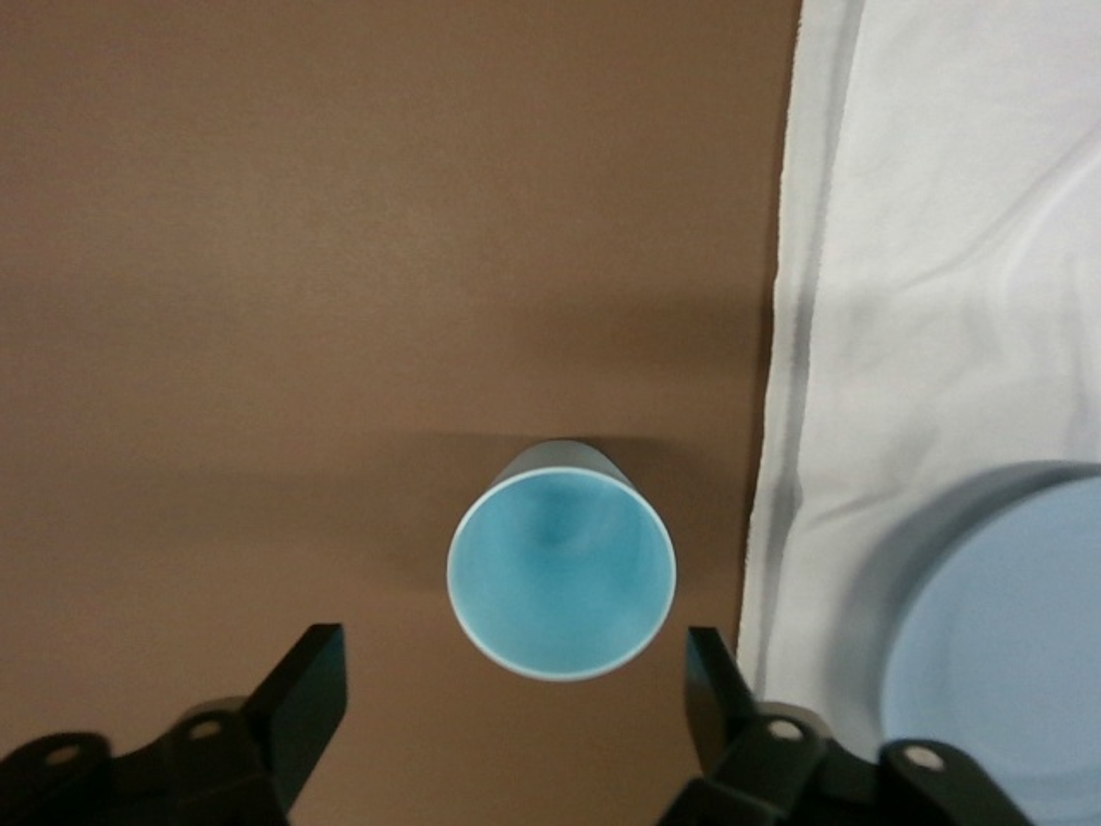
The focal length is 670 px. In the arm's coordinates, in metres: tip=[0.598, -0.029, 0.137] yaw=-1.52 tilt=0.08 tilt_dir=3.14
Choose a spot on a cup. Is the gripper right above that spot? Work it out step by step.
Cup: pixel (563, 558)
Going straight down, the gripper lands at: (534, 507)
Gap right in the picture ≈ 0.013 m
Gap up in the picture ≈ -0.024 m
Picture right, in the arm's axes = (cos(yaw), sin(yaw)) = (cos(-1.52), sin(-1.52)) = (0.051, -0.999)
Picture up, in the arm's axes = (-sin(yaw), cos(yaw)) = (0.999, 0.051)
Move = gap right × picture right + gap up × picture up = 0.013 × (0.051, -0.999) + (-0.024) × (0.999, 0.051) = (-0.023, -0.014) m
Target = tip + move = (0.598, -0.029) + (-0.023, -0.014) = (0.575, -0.043) m
Length of the move = √((-0.023)² + (-0.014)²) = 0.027 m
Lined up (within 0.02 m)? 0.027 ≥ 0.02, so no
